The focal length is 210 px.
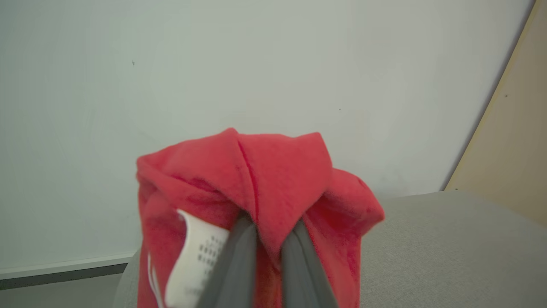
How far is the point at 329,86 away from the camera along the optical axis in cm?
55.4

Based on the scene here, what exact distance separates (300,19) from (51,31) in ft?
1.585

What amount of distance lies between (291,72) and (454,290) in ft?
1.692

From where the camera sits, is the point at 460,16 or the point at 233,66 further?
the point at 460,16

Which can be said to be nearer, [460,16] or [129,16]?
[129,16]

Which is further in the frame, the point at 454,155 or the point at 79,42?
the point at 454,155

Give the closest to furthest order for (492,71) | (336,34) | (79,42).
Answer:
1. (79,42)
2. (336,34)
3. (492,71)

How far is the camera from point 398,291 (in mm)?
271

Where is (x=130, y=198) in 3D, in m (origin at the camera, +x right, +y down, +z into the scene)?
(-0.360, 0.070, 0.525)

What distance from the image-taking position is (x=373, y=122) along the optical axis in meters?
0.653

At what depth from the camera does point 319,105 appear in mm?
571

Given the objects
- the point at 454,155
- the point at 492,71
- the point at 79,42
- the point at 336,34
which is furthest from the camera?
the point at 454,155

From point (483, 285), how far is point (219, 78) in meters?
0.601

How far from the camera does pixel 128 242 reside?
0.577m

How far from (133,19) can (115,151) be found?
27.4cm

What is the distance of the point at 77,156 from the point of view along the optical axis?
1.461 ft

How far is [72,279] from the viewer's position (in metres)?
0.568

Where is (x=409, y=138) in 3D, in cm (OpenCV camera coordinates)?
(49.0, -11.7, 73.1)

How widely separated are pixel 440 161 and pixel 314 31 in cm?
78.2

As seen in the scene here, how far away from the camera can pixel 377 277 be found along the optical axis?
0.289 meters

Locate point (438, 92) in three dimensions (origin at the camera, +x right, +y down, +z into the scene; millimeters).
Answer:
(558, -265, 676)

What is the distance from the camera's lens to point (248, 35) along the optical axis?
17.61 inches

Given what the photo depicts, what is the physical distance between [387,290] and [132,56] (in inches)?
23.30
